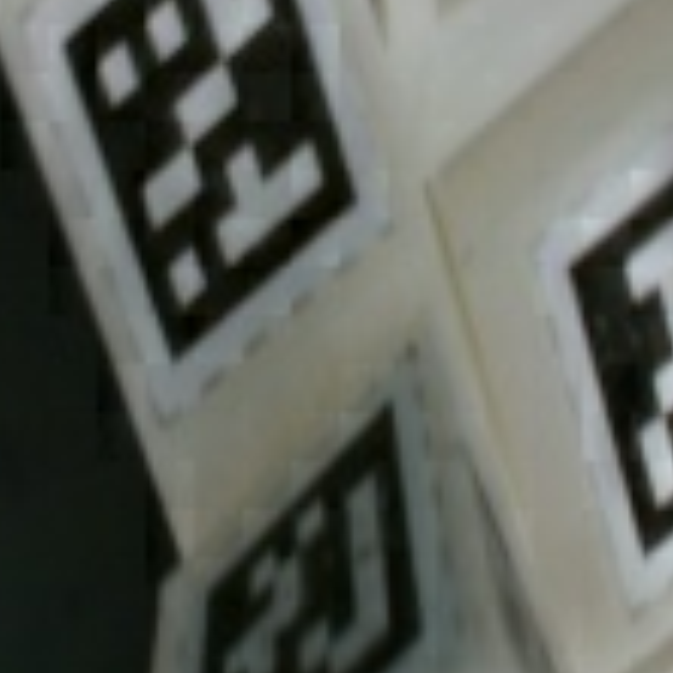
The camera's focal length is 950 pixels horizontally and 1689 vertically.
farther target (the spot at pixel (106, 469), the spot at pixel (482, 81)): spot at pixel (106, 469)
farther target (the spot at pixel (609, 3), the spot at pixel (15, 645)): spot at pixel (15, 645)
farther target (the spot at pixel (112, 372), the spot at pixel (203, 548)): spot at pixel (112, 372)
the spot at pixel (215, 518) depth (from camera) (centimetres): 9.7
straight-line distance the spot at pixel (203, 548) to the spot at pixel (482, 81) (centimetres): 3.9
